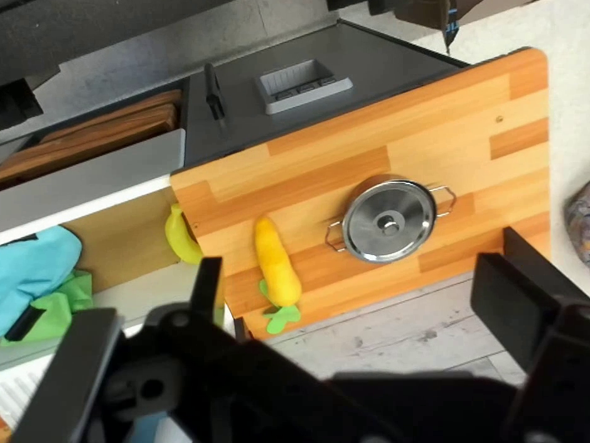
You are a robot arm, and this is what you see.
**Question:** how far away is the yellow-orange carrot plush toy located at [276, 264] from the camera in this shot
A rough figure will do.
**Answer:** 49 cm.

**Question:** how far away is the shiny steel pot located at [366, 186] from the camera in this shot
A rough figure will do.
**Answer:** 48 cm.

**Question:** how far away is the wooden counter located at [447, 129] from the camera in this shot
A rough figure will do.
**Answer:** 48 cm.

